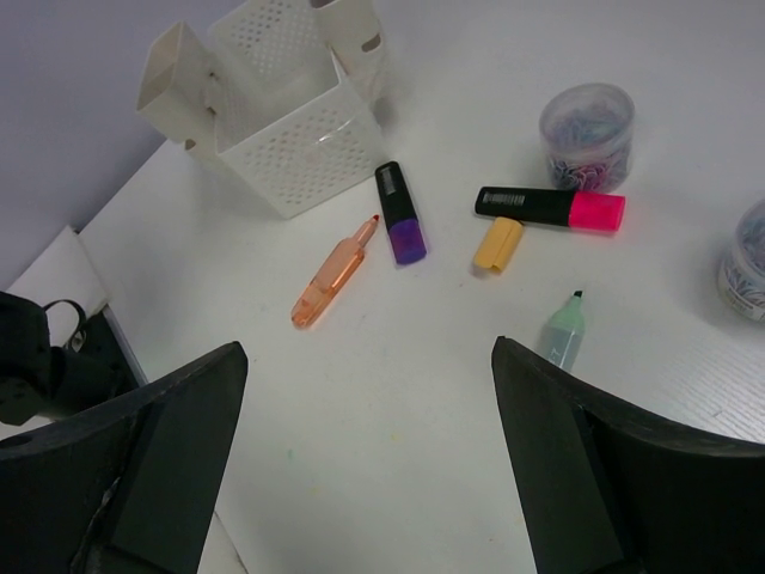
<question>If I widen the canvas only on the side where the pink-black marker at (x=577, y=209) lies relative to the gripper, do I extend the right or left edge?</question>
<answer>Right</answer>
<question>Are both of these false from the camera's view: 'the pale green marker at (x=564, y=329) is right of the gripper' and 'the gripper is left of the pale green marker at (x=564, y=329)'?</question>
<answer>No</answer>
<question>Would shifting the orange marker at (x=347, y=257) a little to the right in the picture bring it closer to the pale green marker at (x=564, y=329) there?</question>
<answer>Yes</answer>
<question>With sorted(objs, key=lambda o: o.x), would the pink-black marker at (x=577, y=209) appear before or after a detection at the image's centre column?</question>
<answer>After</answer>
